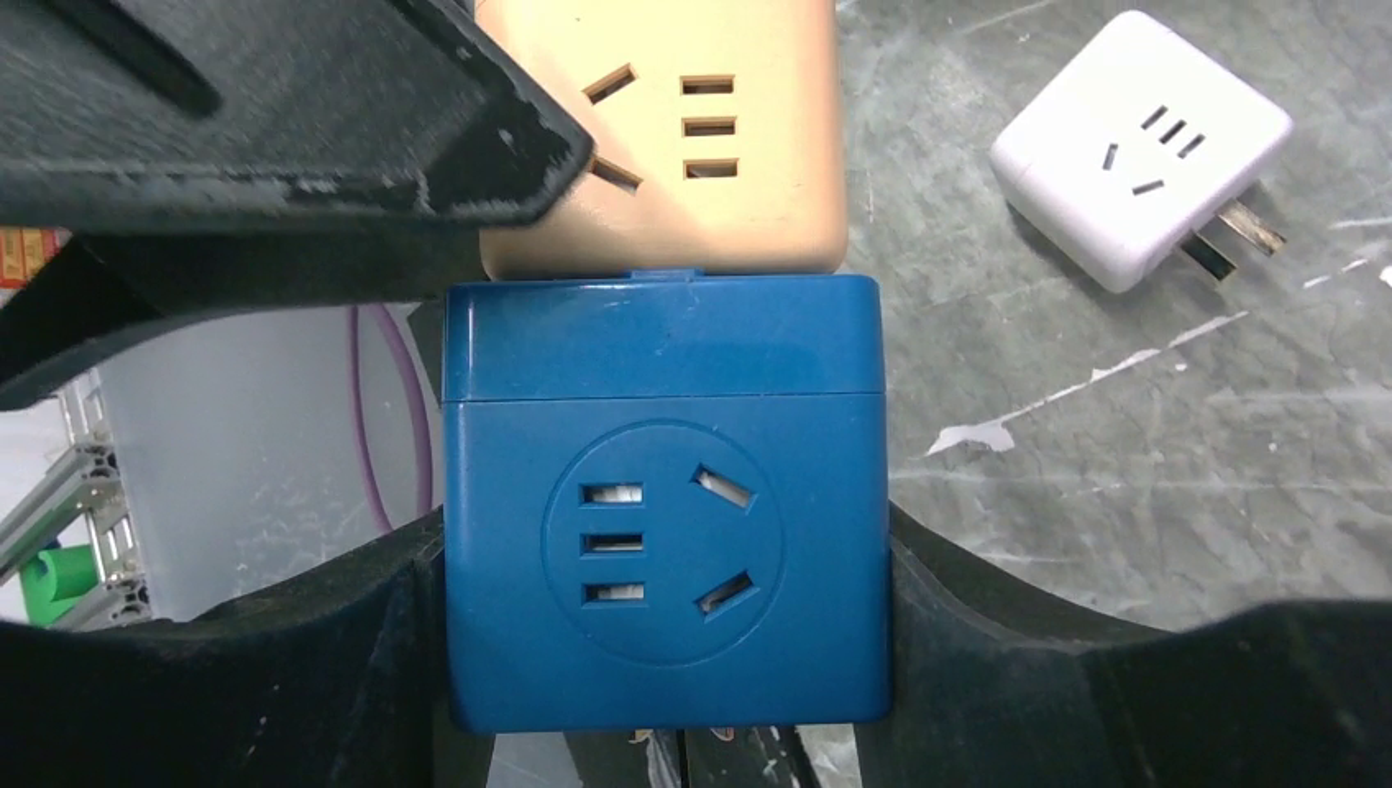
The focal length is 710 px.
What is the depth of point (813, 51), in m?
0.105
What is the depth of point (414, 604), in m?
0.085
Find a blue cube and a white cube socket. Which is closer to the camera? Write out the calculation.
Blue cube: pixel (668, 475), depth ≈ 9.2 cm
White cube socket: pixel (1148, 135), depth ≈ 19.8 cm
Depths: 9.2 < 19.8
Closer to the camera: blue cube
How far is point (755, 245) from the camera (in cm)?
10.0
